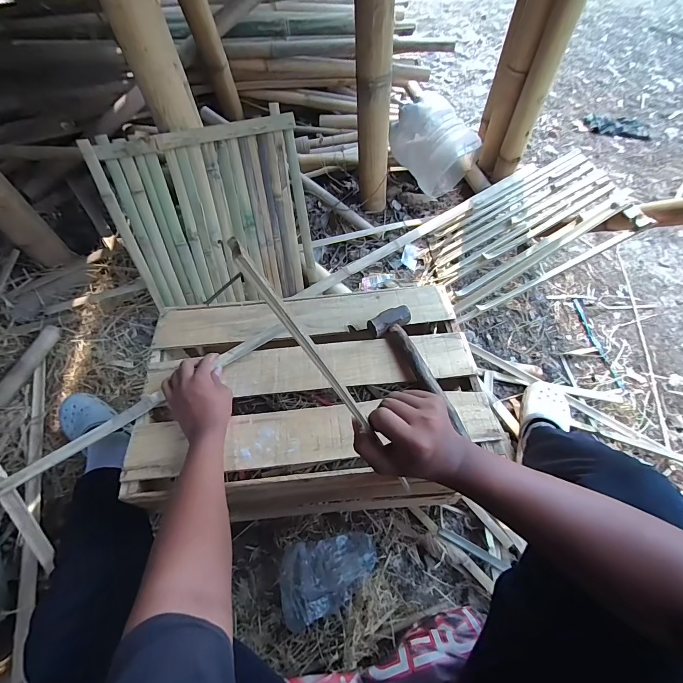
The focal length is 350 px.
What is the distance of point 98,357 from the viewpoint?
982 millimetres

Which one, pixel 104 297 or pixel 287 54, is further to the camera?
pixel 287 54

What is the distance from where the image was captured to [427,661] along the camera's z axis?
0.494 meters

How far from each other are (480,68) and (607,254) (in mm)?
1489

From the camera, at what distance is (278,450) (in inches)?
21.87

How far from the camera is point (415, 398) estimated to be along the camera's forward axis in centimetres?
36.6

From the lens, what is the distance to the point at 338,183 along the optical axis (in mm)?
1306

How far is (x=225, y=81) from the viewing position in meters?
1.262

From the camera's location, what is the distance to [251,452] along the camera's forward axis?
55.4cm

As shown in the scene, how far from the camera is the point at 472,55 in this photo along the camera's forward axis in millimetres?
2102

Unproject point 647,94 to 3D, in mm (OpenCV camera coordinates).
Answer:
(1619, -1305, 1858)

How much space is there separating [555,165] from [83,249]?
59.76 inches

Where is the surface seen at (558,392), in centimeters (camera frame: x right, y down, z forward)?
(55.0, 13.0, 88.9)

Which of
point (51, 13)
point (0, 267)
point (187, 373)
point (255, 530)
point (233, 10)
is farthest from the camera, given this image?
point (51, 13)

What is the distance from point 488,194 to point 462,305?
1.418 ft

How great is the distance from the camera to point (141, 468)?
21.31 inches

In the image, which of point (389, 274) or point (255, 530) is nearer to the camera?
point (255, 530)

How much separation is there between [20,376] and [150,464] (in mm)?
681

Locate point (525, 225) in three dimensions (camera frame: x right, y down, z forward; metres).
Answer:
(0.540, -0.341, 1.031)

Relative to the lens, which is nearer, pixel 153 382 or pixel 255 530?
pixel 153 382

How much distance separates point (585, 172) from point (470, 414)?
85.8 cm

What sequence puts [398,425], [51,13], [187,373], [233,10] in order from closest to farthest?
[398,425]
[187,373]
[233,10]
[51,13]

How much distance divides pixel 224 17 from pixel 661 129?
1967 mm
